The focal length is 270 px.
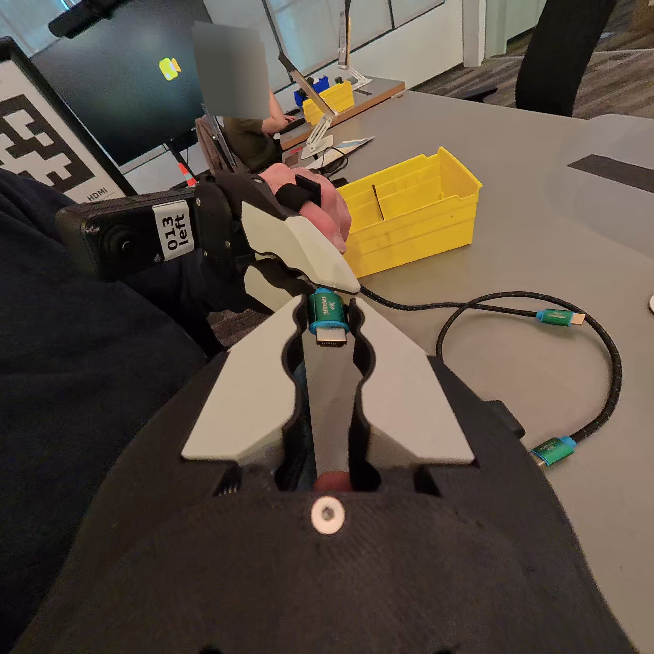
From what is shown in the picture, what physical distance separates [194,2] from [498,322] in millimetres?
3793

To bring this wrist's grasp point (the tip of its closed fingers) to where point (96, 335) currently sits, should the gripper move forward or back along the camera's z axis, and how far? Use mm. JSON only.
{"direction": "forward", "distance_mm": 135}

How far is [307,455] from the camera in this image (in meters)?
0.367

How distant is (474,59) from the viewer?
3.837m

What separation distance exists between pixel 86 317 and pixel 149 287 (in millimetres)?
105

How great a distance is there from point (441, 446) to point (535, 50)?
156.7 cm

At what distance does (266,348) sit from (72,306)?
0.305 meters

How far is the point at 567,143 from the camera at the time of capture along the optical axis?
22.81 inches

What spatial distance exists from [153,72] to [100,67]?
1.543ft

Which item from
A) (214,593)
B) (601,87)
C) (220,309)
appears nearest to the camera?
(214,593)

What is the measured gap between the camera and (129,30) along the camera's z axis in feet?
8.140

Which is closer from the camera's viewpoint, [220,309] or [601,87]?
[220,309]

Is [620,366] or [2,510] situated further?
[620,366]

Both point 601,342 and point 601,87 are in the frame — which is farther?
point 601,87

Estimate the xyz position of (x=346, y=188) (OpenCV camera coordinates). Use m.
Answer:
(0.042, -0.295, 0.584)

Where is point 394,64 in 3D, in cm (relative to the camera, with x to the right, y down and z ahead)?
(97.1, -379.3, 396.0)

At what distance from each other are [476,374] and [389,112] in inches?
57.77

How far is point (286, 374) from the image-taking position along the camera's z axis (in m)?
0.086

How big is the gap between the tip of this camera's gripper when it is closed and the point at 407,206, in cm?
55.2

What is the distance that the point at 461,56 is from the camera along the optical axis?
13.218 feet

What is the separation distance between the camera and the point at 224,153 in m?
1.643

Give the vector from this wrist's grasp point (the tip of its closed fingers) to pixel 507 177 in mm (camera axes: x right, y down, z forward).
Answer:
(377, -298, 423)

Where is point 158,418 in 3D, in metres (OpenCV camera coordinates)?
(-0.043, 0.024, 0.071)

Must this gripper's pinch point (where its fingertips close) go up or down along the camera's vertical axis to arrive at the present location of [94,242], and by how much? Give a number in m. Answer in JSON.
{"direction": "up", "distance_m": 0.034}

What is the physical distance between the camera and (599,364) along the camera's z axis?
11.25 inches

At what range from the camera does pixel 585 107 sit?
80.21 inches

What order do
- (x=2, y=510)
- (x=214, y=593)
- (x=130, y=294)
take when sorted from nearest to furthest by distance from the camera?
(x=214, y=593) < (x=2, y=510) < (x=130, y=294)
